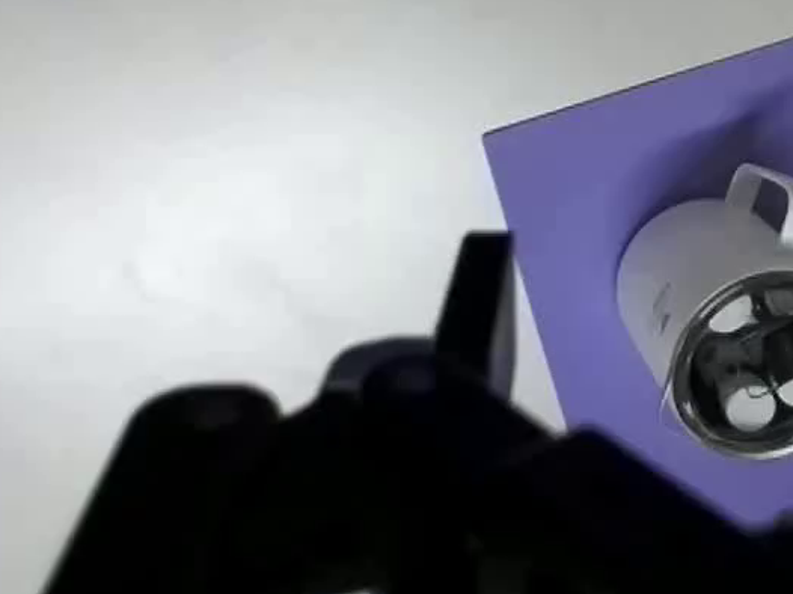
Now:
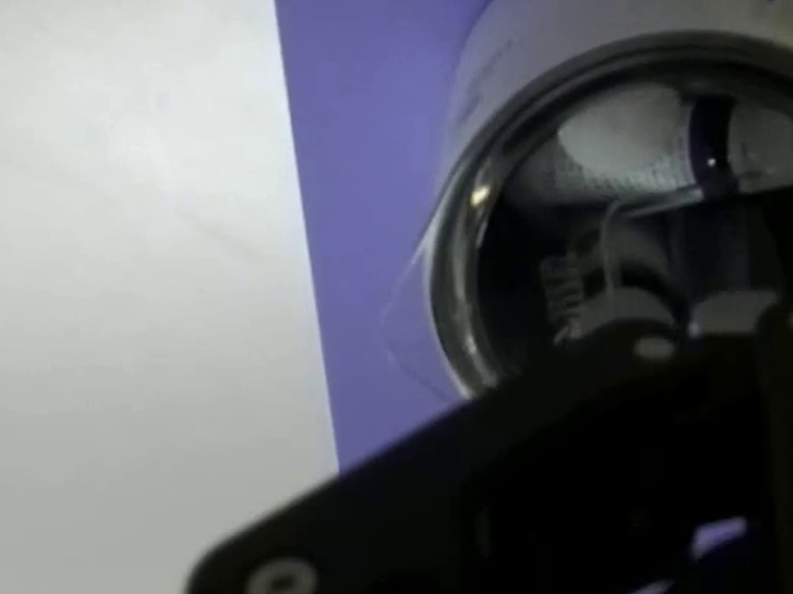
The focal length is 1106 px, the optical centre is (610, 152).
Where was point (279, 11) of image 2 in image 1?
[523, 281]
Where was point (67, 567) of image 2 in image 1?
out of view
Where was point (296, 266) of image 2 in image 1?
[549, 403]
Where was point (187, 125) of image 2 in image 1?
hidden
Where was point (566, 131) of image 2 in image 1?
[709, 321]
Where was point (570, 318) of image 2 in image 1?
[726, 395]
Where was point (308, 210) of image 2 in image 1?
[552, 373]
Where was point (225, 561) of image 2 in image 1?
on the gripper
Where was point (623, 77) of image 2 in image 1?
[730, 296]
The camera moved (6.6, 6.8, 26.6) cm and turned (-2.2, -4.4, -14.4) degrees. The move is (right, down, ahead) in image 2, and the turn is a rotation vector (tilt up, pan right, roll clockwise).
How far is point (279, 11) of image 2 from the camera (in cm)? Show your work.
Match in image 1: (523, 281)
Lens distortion: small
With the camera's turn undone = (523, 281) rotated by (2.2, 4.4, 14.4) degrees = (584, 223)
Disparity in x = 584 - 279 = 305 px
Pixels from centre = 584 - 610 = -26 px
Depth = (focal length * move right - pixels from centre * move ahead) / disparity = (1106 * 6.6 - (-26) * 26.6) / 305 = (7299.6 - (-691.6)) / 305 = 7991.2 / 305 = 26.2 cm
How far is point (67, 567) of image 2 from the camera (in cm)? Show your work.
Match in image 1: out of view, so can't triangulate
Depth ~ 31.5 cm
